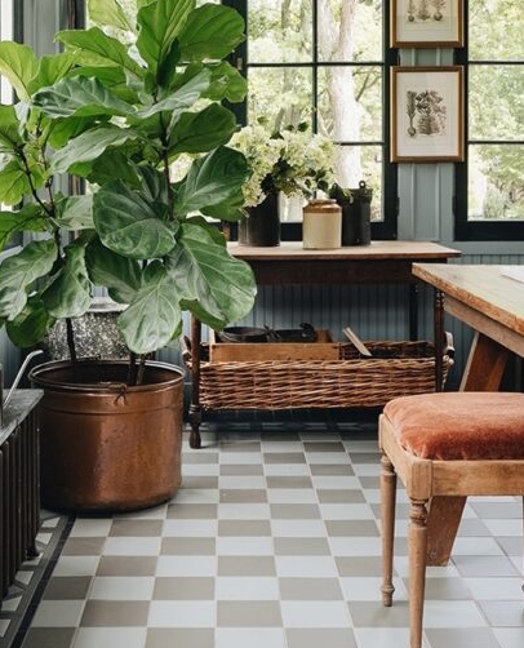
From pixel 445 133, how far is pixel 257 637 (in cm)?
318

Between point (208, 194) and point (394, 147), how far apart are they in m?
2.06

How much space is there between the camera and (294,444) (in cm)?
480

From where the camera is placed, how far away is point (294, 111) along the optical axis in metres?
4.97

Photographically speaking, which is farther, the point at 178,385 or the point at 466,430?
the point at 178,385

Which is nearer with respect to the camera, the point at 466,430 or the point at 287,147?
the point at 466,430

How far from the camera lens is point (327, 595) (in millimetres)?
3017

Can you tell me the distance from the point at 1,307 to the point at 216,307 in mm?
681

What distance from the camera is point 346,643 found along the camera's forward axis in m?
2.71

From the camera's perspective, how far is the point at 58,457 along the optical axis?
142 inches

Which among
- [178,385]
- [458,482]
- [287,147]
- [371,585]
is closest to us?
[458,482]

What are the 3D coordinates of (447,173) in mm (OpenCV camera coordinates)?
(931, -758, 5296)

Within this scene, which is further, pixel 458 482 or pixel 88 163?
pixel 88 163

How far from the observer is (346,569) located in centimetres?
322

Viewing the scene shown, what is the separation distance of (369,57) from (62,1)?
156 centimetres

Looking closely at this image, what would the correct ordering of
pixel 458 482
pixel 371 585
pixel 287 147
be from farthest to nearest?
pixel 287 147
pixel 371 585
pixel 458 482

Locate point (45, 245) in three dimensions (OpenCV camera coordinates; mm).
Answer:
(-709, -257, 3442)

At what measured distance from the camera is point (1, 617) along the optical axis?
9.23ft

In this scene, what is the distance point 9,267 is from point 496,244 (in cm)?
279

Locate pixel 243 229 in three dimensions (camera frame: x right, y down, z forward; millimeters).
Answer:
(-86, -437, 4827)

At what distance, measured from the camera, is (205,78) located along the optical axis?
319 cm

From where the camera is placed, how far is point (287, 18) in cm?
523

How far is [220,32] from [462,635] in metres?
1.95
